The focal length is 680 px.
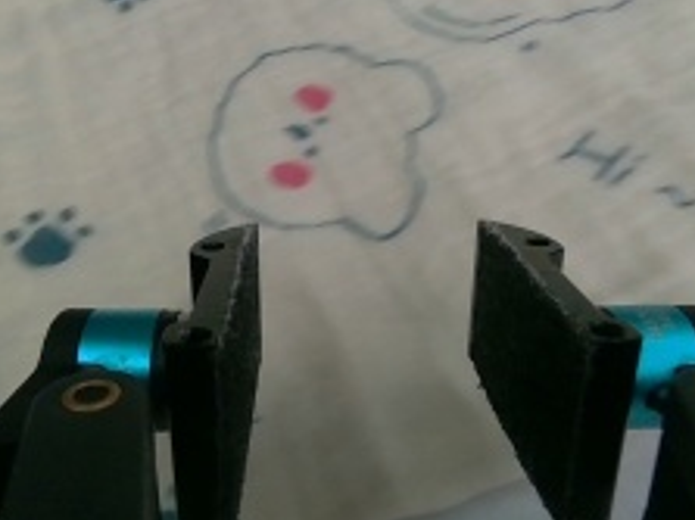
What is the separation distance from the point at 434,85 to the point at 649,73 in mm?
46

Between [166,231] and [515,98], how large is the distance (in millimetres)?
80

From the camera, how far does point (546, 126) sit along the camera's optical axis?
0.145m

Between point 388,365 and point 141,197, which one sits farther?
point 141,197

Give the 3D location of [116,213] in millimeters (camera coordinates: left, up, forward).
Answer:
(49, 10, 139)

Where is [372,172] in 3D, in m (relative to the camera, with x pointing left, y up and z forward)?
(-0.005, 0.018, 0.141)

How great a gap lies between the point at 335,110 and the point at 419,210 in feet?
0.105

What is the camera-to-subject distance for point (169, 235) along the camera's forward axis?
0.136 meters

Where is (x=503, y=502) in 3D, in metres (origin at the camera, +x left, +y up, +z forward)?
(-0.024, -0.038, 0.108)

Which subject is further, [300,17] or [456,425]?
[300,17]

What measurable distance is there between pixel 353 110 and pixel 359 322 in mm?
51

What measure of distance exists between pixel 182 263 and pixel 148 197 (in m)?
0.019

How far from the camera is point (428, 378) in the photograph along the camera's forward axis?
0.388ft

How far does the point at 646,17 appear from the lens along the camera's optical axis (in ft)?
0.520

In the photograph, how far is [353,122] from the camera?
14.8cm

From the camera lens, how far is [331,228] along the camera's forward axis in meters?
0.134

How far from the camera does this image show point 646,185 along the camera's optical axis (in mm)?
136

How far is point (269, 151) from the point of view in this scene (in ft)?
0.477

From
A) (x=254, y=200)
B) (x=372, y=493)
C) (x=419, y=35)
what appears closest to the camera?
(x=372, y=493)

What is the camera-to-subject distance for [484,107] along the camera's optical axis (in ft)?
0.486

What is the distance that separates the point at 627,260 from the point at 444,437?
1.90 inches

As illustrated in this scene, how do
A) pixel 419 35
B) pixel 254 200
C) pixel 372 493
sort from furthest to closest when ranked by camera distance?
pixel 419 35
pixel 254 200
pixel 372 493

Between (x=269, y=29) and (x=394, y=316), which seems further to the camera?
(x=269, y=29)
